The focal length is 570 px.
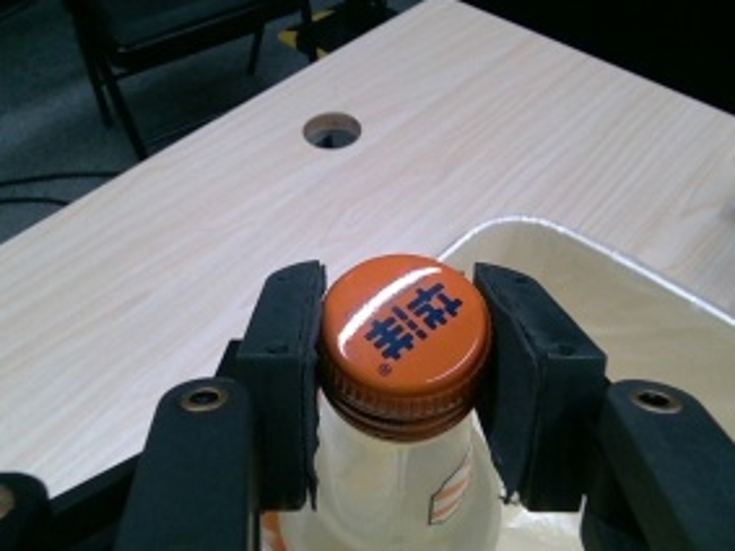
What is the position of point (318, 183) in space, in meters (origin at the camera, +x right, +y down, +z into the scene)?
(-0.038, -0.071, 0.437)

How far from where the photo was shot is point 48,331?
35.3cm

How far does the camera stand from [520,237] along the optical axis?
0.223 m

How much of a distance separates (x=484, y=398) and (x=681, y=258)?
1.172ft

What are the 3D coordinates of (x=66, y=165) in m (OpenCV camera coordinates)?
(-0.734, -0.268, 1.349)

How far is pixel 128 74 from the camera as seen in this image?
47.72 inches

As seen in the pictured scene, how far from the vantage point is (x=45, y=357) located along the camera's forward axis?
342 mm

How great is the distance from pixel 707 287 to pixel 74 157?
140.1 centimetres

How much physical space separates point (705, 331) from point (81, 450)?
1.009ft

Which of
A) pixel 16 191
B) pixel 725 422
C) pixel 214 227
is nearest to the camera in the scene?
pixel 725 422

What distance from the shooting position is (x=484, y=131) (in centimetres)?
47.6

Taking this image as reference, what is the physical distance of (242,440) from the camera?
63 millimetres

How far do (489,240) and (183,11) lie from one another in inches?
38.27

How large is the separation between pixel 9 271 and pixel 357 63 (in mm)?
346

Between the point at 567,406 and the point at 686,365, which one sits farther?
the point at 686,365

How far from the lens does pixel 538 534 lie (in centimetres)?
27.2

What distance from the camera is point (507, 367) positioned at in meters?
0.086

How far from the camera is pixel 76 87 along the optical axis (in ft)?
5.053

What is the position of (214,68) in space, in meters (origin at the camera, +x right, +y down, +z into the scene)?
(-0.428, -0.576, 1.565)

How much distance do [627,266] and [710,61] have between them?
1.263m

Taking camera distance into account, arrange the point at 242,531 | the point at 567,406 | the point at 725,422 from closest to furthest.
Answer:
the point at 242,531
the point at 567,406
the point at 725,422

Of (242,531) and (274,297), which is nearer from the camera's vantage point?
(242,531)

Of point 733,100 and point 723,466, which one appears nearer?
point 723,466
